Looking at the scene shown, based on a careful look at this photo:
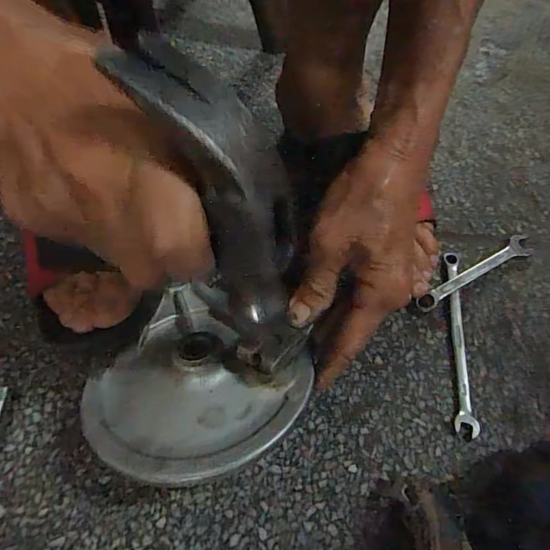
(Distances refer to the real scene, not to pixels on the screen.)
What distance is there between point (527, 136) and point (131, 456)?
17.00 inches

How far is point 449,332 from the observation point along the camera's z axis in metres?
0.299

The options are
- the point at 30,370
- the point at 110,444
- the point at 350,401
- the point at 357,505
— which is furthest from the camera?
the point at 30,370

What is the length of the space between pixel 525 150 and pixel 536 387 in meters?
0.238

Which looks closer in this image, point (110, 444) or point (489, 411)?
point (110, 444)

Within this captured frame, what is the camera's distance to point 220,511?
0.864 ft

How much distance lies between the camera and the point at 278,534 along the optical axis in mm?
254

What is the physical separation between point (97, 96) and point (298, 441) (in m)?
0.223

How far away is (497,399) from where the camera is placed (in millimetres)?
275

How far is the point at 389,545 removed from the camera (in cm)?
24.4

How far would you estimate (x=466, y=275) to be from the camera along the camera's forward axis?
0.309 m

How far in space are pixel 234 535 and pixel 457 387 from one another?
0.168m

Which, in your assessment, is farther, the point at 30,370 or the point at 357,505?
the point at 30,370

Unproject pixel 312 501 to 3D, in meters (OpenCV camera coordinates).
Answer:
(0.025, 0.137, 0.259)

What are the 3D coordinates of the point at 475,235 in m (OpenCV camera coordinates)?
(0.171, -0.033, 0.340)

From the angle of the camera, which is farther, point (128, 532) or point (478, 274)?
point (478, 274)

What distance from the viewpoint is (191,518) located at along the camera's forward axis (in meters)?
0.264

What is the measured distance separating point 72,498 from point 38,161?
0.214 m

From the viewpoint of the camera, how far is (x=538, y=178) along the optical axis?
369mm

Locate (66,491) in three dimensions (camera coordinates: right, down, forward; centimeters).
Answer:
(-12.5, 13.2, 27.8)

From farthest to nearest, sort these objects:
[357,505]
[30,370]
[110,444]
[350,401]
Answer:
[30,370], [350,401], [357,505], [110,444]

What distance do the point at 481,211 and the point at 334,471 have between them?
0.803ft

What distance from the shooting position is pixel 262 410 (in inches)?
9.24
